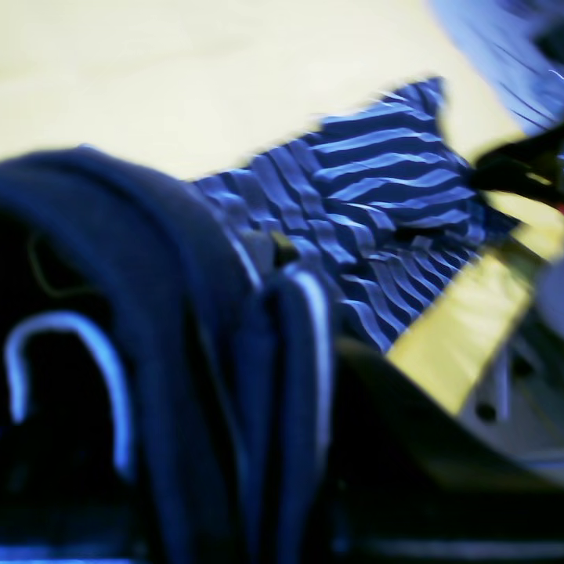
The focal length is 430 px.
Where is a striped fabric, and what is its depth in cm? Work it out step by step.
Position in the image: (358, 189)
Edge pixels: (317, 131), (413, 320)
Span in the image = sqrt((413 - 317)^2 + (320 - 131)^2) = 212 px
Real span ≈ 18.0 cm
Depth = focal length * real span / span in the image = 430 * 18.0 / 212 = 36.5 cm
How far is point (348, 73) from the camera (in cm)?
44.8
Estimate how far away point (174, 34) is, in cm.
34.4
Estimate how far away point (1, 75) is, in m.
0.255
